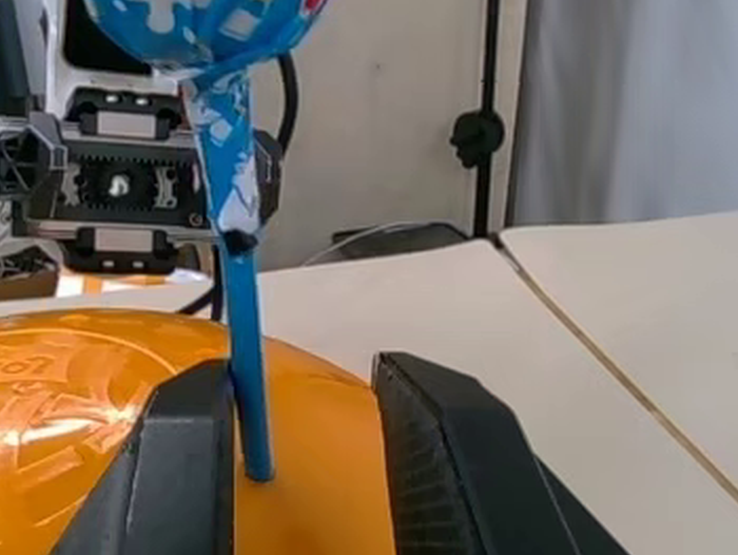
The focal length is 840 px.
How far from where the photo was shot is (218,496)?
6.6 centimetres

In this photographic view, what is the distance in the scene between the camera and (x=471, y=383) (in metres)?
0.088

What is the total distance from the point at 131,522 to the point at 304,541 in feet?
0.135

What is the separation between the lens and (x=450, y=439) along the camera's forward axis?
0.075 meters

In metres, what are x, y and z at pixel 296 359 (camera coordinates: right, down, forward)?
(-0.012, 0.013, 0.135)

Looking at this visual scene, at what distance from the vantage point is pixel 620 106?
121.5 cm

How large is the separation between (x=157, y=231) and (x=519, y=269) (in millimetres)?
404

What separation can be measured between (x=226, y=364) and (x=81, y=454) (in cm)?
3.3

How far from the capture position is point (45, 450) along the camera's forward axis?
107 mm

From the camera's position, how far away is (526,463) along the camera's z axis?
7.3cm

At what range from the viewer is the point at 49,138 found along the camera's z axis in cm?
24.2

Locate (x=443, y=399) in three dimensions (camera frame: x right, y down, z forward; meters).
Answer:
(0.007, 0.012, 0.081)

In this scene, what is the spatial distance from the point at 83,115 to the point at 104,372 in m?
0.154

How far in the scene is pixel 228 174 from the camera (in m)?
0.099

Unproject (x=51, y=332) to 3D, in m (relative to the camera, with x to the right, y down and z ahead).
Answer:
(-0.055, 0.009, 0.137)

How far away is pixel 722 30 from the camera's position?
3.321 ft

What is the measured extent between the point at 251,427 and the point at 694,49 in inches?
42.42

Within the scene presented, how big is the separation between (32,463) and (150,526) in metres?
0.050
